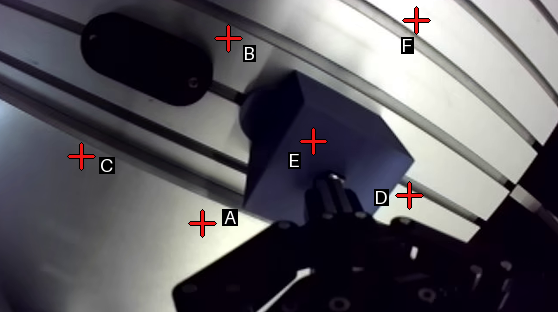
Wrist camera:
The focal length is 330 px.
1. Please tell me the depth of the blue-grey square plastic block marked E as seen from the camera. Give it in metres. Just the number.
0.177
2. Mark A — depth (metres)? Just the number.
0.274
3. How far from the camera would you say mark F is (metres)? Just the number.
0.210
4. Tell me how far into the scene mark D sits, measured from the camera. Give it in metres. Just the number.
0.279
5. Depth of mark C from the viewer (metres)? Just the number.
0.240
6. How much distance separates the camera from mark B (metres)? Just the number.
0.216
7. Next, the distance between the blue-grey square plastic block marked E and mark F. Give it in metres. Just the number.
0.126
